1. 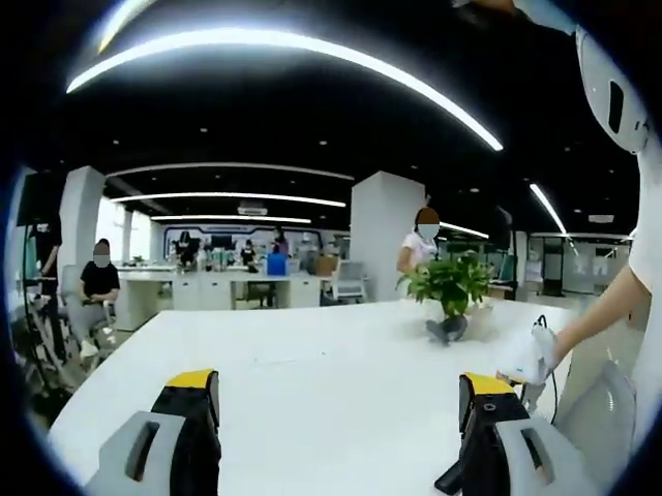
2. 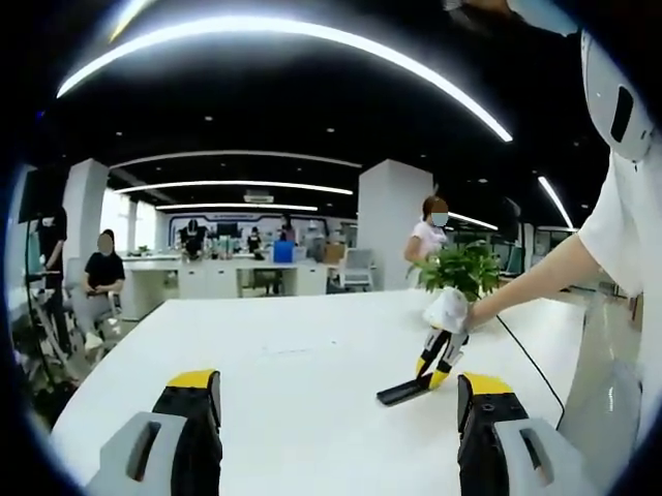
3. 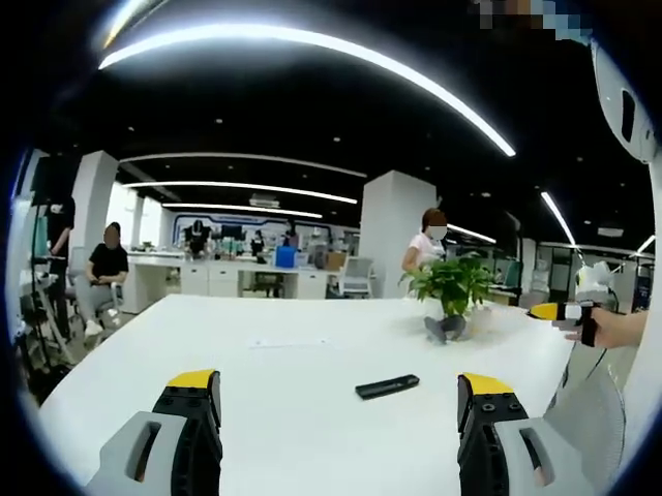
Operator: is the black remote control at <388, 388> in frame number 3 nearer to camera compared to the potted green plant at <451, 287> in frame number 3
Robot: Yes
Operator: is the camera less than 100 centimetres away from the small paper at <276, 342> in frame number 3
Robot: Yes
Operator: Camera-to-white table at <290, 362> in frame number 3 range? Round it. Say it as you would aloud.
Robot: Fifty centimetres
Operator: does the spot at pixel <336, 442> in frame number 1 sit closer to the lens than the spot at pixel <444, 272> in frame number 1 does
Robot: Yes
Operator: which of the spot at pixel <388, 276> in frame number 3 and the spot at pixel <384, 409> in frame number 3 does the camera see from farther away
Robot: The spot at pixel <388, 276> in frame number 3
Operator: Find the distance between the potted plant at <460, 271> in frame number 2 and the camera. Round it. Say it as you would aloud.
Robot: Seventy-one centimetres
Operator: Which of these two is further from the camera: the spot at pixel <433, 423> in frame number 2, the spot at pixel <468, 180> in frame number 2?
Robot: The spot at pixel <468, 180> in frame number 2
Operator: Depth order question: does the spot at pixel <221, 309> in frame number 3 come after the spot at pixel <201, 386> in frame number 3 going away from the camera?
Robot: Yes
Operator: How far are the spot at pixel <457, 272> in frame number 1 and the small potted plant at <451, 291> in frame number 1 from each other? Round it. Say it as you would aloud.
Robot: Eight centimetres
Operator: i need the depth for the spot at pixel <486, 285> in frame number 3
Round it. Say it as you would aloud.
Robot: Seventy-one centimetres
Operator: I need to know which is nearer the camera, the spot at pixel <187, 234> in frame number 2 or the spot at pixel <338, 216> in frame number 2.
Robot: The spot at pixel <187, 234> in frame number 2
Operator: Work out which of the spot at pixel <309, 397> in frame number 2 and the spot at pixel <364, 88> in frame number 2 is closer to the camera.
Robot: The spot at pixel <309, 397> in frame number 2
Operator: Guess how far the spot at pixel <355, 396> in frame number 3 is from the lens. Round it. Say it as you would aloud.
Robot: Thirty-eight centimetres
